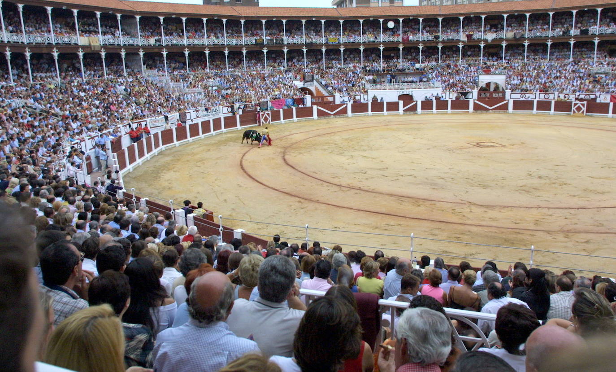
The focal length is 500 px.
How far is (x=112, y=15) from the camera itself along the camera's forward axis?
4100 centimetres

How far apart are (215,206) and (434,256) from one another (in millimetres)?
7199

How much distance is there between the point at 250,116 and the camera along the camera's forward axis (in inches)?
1336

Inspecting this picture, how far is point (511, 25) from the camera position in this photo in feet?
166

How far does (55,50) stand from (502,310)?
37.2 m

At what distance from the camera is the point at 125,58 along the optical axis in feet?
140

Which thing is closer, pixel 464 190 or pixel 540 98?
pixel 464 190

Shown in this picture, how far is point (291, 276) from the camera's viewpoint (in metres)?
3.46

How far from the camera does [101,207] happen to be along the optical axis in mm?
9195

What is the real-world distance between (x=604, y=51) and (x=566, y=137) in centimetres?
2803

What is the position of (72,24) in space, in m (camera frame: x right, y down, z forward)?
(-18.25, -12.47, 38.44)

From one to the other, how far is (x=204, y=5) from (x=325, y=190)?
36.8 meters

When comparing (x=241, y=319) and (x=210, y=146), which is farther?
(x=210, y=146)

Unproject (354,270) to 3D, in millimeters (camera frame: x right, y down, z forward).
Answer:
(687, 1248, 7348)

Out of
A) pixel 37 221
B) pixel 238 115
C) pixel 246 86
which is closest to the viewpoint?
pixel 37 221

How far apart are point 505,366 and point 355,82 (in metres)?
45.4

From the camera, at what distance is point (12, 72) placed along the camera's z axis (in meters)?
32.6

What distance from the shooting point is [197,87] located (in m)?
39.0

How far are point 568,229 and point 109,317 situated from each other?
1264 centimetres

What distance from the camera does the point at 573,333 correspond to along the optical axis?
2.10 metres

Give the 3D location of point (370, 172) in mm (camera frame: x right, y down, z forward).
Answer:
(2372, -510, 18812)

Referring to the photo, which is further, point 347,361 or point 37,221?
point 37,221

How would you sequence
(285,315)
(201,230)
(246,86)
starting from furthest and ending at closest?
(246,86) > (201,230) > (285,315)
